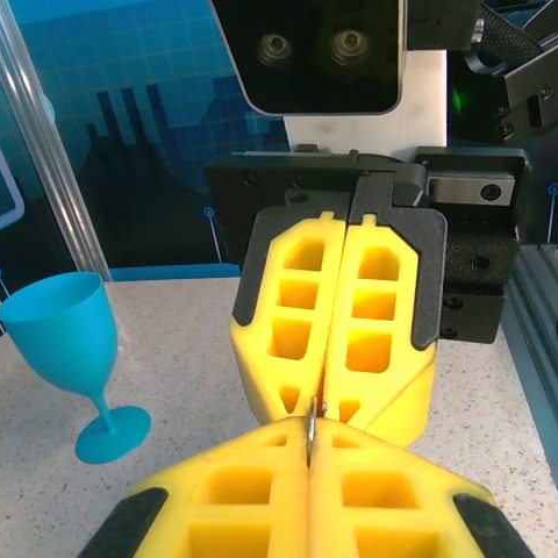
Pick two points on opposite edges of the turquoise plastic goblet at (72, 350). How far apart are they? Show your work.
Real size ≈ 18.5 cm
Endpoints: (42, 279), (118, 457)
Apparent size = √((118 - 42)² + (457 - 279)²) = 194 px
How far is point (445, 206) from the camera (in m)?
0.15
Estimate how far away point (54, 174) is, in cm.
75.6
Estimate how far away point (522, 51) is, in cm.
19.7
